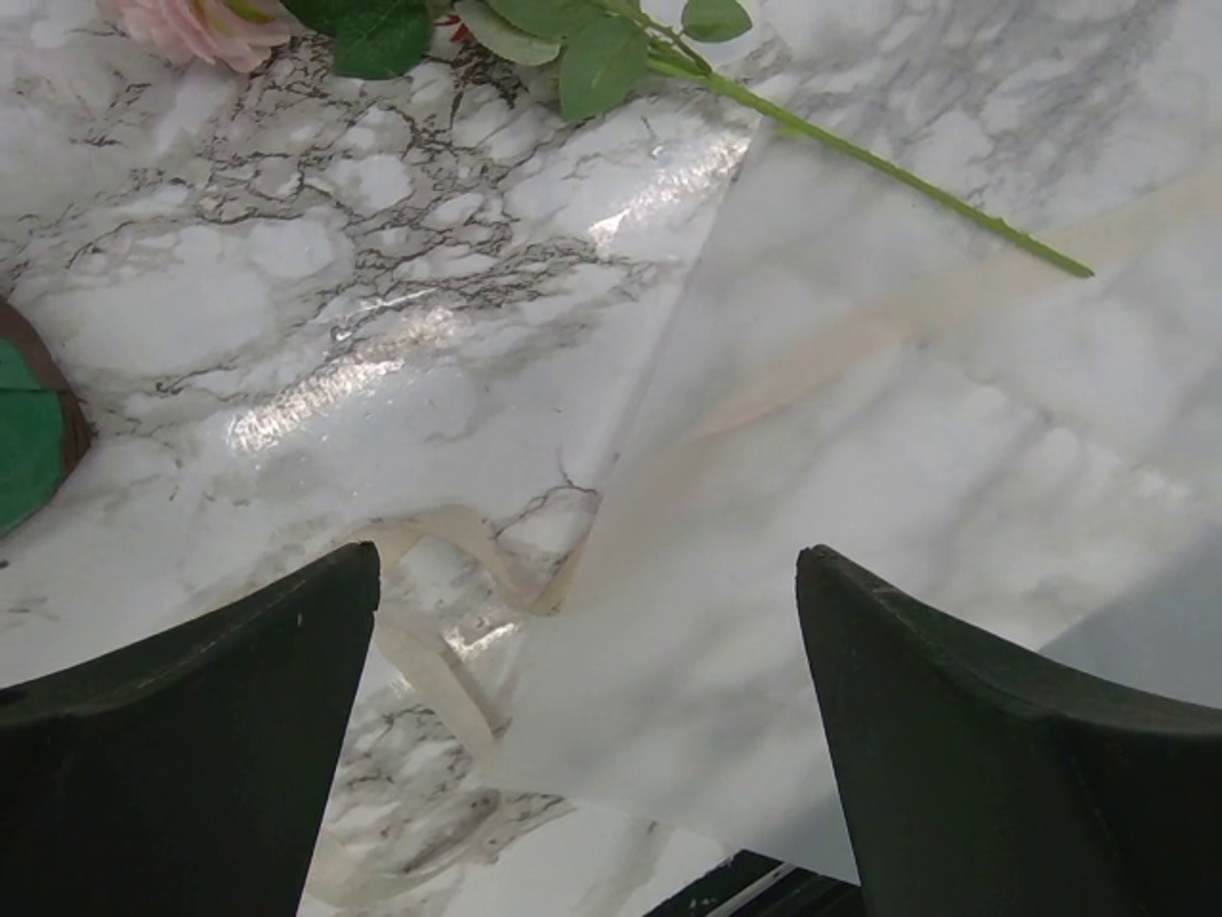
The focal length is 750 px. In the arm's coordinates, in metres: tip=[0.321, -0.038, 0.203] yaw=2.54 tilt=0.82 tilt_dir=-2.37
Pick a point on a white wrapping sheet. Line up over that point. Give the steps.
White wrapping sheet: pixel (884, 390)
Where the gripper would land: (512, 481)
Offset right in the picture: about 0.179 m
Offset up in the picture: about 0.041 m
Picture right, in the arm's axes = (cos(yaw), sin(yaw)) = (cos(2.54), sin(2.54)) = (-0.824, 0.566)
Picture up, in the arm's axes = (-sin(yaw), cos(yaw)) = (-0.566, -0.824)
Move = offset right * picture right + offset up * picture up = 0.179 * (-0.824, 0.566) + 0.041 * (-0.566, -0.824) = (-0.171, 0.068) m
Target = tip + move = (0.321, -0.038) + (-0.171, 0.068) = (0.150, 0.030) m
Length of the move = sqrt((-0.171)^2 + 0.068^2) = 0.184 m
Lined up already (within 0.02 m)? 0.184 >= 0.02, so no
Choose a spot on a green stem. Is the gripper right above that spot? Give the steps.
Green stem: pixel (673, 67)
Where the gripper would land: (512, 481)
Offset right in the picture: about 0.063 m
Offset up in the picture: about 0.170 m
Picture right, in the arm's axes = (cos(yaw), sin(yaw)) = (cos(2.54), sin(2.54)) = (-0.824, 0.566)
Picture up, in the arm's axes = (-sin(yaw), cos(yaw)) = (-0.566, -0.824)
Move = offset right * picture right + offset up * picture up = 0.063 * (-0.824, 0.566) + 0.170 * (-0.566, -0.824) = (-0.148, -0.104) m
Target = tip + move = (0.321, -0.038) + (-0.148, -0.104) = (0.173, -0.142) m
Length of the move = sqrt((-0.148)^2 + (-0.104)^2) = 0.181 m
Lined up (within 0.02 m)? 0.181 >= 0.02, so no
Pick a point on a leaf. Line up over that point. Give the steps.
Leaf: pixel (604, 62)
Where the gripper would land: (512, 481)
Offset right in the picture: about 0.032 m
Offset up in the picture: about 0.162 m
Picture right, in the arm's axes = (cos(yaw), sin(yaw)) = (cos(2.54), sin(2.54)) = (-0.824, 0.566)
Picture up, in the arm's axes = (-sin(yaw), cos(yaw)) = (-0.566, -0.824)
Move = offset right * picture right + offset up * picture up = 0.032 * (-0.824, 0.566) + 0.162 * (-0.566, -0.824) = (-0.118, -0.115) m
Target = tip + move = (0.321, -0.038) + (-0.118, -0.115) = (0.203, -0.153) m
Length of the move = sqrt((-0.118)^2 + (-0.115)^2) = 0.165 m
Lined up already (within 0.02 m)? 0.165 >= 0.02, so no
